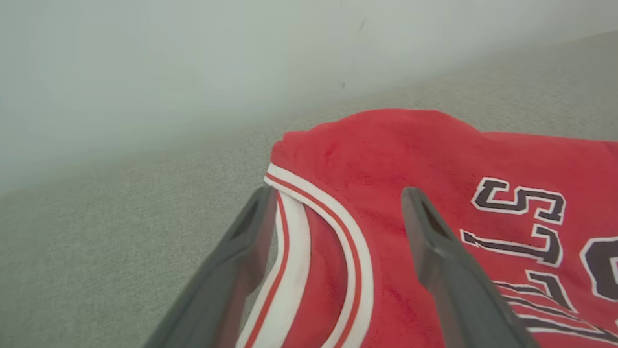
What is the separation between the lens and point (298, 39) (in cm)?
41.1

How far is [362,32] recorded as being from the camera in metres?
0.433

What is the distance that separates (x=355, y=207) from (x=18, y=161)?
44.0 centimetres

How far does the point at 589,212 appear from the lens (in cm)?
20.2

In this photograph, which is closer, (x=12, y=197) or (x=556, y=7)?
(x=12, y=197)

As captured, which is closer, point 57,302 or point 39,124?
point 57,302

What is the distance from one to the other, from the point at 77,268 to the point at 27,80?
256mm

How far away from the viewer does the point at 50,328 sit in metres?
0.193

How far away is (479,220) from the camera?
0.705 feet

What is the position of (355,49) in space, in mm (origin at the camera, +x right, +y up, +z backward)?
(68, 180, -449)

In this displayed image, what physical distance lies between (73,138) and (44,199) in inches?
6.46

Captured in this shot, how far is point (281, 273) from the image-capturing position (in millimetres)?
202

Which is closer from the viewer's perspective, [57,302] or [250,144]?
[57,302]

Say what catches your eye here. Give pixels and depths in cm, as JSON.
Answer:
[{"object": "striped collar", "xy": [291, 232], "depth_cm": 22.0}]

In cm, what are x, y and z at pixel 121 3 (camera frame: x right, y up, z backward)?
(-19.2, 17.5, -32.3)

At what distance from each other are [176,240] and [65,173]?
317mm

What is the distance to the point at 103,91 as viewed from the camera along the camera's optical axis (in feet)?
1.244

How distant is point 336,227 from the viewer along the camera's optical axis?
214mm
